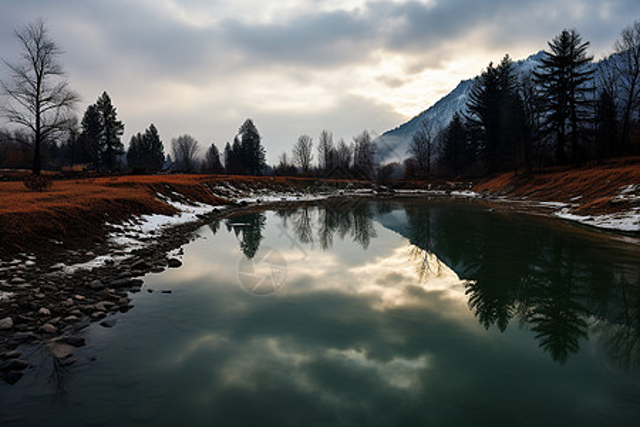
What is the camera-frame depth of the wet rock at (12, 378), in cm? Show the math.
Opposite edges: (2, 376), (23, 376)
Actual span across the line of sight: about 32.7 cm
Apparent span = 23 - 2 = 21 px
Focal length: about 310 px
Distance from the camera = focal length * actual span / apparent span = 310 * 32.7 / 21 = 482.7 cm
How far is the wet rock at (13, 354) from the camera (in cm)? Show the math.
Opposite edges: (1, 356), (21, 352)
Actual span across the line of sight: about 33.6 cm
Apparent span = sqrt((21 - 1)^2 + (356 - 352)^2) = 20 px
Distance from the camera = focal length * actual span / apparent span = 310 * 33.6 / 20 = 520.8 cm
